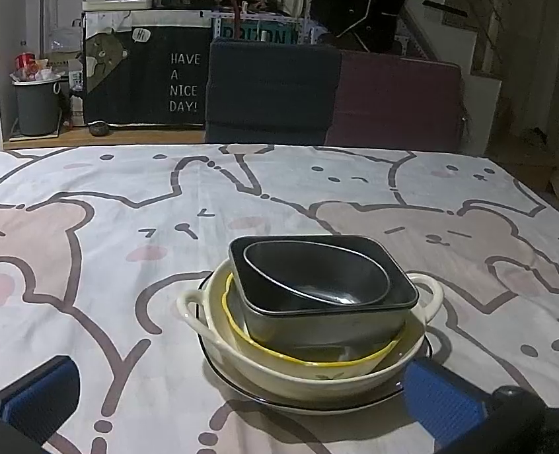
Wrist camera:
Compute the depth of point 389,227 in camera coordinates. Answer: 64.5 centimetres
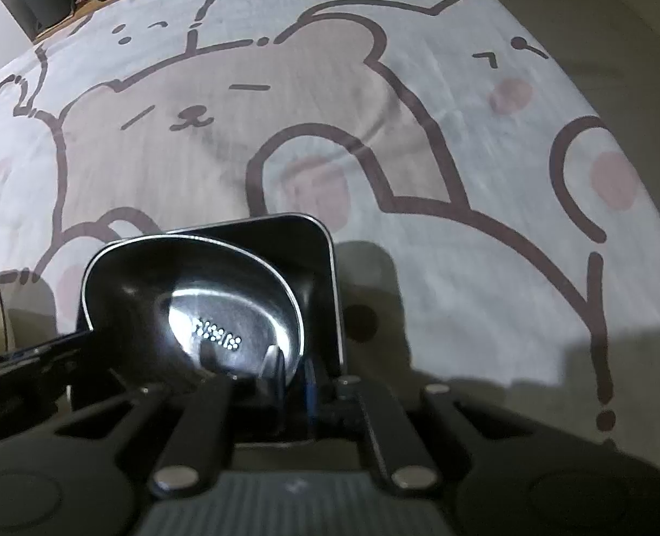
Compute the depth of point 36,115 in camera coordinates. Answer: 33.4 centimetres
